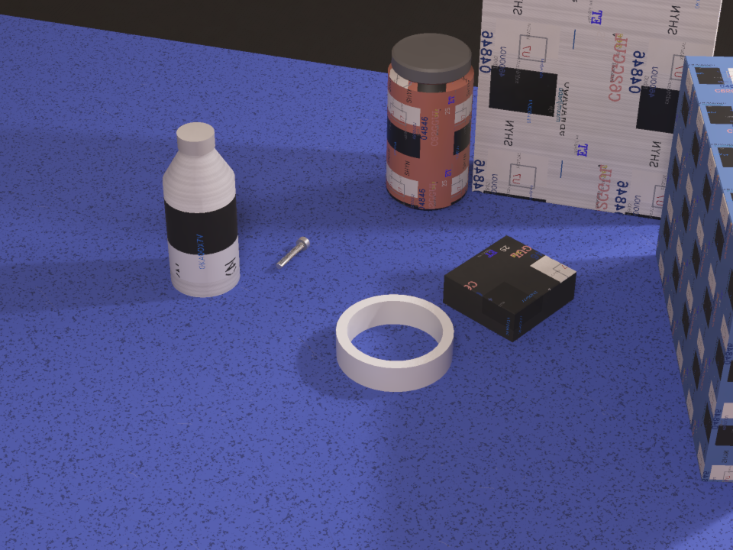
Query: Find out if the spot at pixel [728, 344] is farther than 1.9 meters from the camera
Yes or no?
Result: No
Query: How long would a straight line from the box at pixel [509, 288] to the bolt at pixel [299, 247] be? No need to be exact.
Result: It comes to 0.2 meters.
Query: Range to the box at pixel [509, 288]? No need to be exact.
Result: Somewhere near 1.2 meters.
